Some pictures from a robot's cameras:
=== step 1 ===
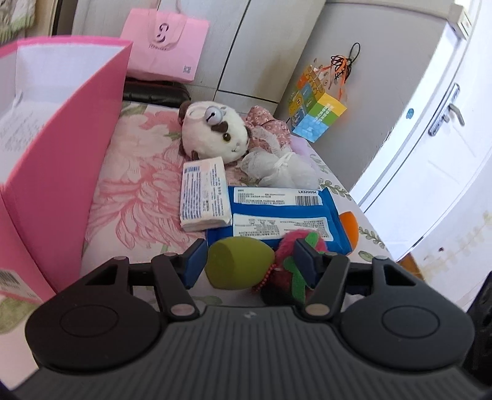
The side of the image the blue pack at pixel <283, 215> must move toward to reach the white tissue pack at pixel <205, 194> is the left.
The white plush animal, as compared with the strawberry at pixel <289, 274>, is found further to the left in the image.
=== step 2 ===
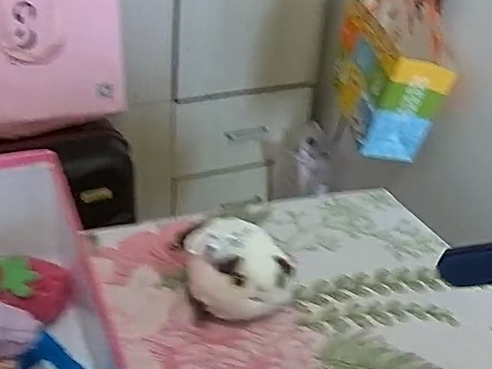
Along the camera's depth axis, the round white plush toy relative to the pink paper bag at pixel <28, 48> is closer.
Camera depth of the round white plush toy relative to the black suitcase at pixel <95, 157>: closer.
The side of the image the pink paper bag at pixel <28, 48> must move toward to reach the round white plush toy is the right.
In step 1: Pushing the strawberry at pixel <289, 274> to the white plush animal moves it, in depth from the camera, farther
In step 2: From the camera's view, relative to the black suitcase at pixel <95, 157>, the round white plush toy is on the right.
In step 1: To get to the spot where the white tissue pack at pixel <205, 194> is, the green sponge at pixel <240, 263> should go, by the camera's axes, 31 mm to the left, 45 mm up and 47 mm forward.
